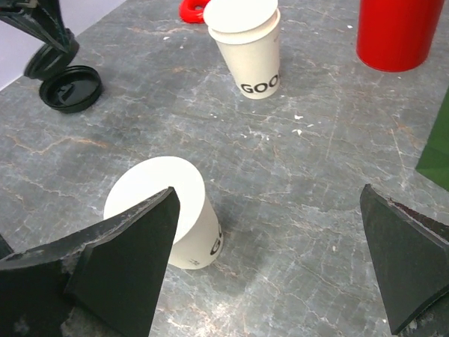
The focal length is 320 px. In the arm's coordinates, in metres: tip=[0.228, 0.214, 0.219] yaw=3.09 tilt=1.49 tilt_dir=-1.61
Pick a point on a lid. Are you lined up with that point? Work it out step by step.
Lid: at (242, 7)
Where the gripper would land if lowered vertically: (301, 294)
Error right in the picture ≈ -0.045 m
Error up in the picture ≈ 0.289 m
Picture right, in the arm's axes = (cos(yaw), sin(yaw)) = (cos(3.09), sin(3.09)) = (-0.999, 0.052)
Picture up, in the arm's axes = (-sin(yaw), cos(yaw)) = (-0.052, -0.999)
Move = error right × picture right + error up × picture up = -0.045 × (-0.999, 0.052) + 0.289 × (-0.052, -0.999) = (0.030, -0.291) m
Target = tip + move = (0.228, 0.214) + (0.030, -0.291) = (0.258, -0.077) m
Distance to move = √(0.030² + (-0.291)²) = 0.293 m
Lined up (within 0.02 m)? 0.293 ≥ 0.02, so no
